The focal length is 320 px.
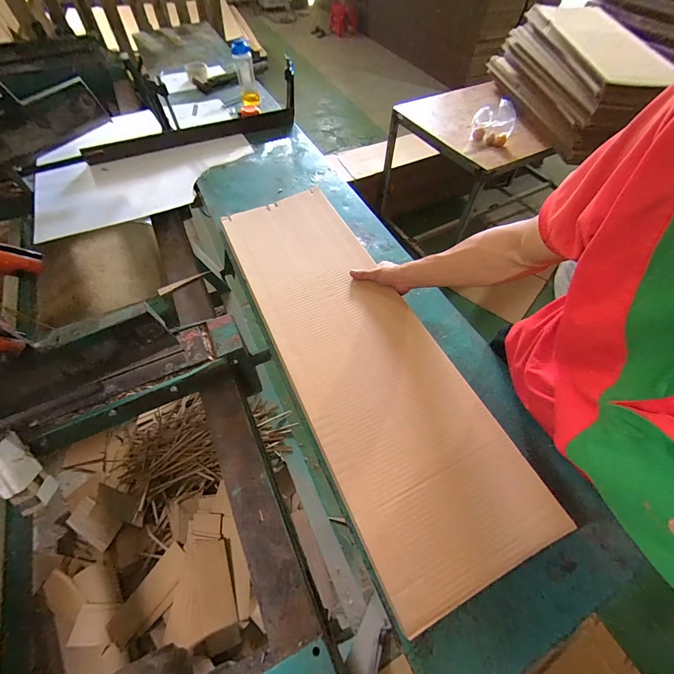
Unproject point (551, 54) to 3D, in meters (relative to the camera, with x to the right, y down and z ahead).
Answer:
(0.907, -1.196, 1.368)

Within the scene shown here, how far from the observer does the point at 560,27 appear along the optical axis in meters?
1.378

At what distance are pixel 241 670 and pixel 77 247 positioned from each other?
2084 mm

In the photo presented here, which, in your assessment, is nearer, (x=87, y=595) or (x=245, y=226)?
(x=245, y=226)

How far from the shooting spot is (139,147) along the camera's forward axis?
985 mm

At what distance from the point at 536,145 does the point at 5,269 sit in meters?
1.692

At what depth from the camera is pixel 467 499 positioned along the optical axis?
1.585ft

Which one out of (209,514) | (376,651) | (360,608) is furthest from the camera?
(209,514)

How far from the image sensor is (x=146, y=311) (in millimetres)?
537

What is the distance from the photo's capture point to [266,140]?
1.115m

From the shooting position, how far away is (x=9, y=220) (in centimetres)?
95.5

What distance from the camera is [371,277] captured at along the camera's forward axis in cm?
69.9

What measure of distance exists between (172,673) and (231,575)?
272 mm

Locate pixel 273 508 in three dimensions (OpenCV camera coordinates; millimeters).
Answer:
(-112, 301, 567)

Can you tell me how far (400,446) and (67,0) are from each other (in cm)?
229.5

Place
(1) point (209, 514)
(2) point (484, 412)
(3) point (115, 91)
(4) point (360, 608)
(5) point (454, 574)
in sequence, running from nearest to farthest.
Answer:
(5) point (454, 574), (2) point (484, 412), (4) point (360, 608), (1) point (209, 514), (3) point (115, 91)

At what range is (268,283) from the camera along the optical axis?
2.342 ft

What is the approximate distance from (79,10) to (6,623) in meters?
2.357

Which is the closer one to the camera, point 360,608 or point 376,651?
point 376,651

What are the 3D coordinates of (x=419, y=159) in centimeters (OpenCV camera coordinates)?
(46.9, -100.7, 183.6)

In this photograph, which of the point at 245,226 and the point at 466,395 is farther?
the point at 245,226

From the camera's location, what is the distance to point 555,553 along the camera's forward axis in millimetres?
478

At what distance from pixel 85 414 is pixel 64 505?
0.927 metres
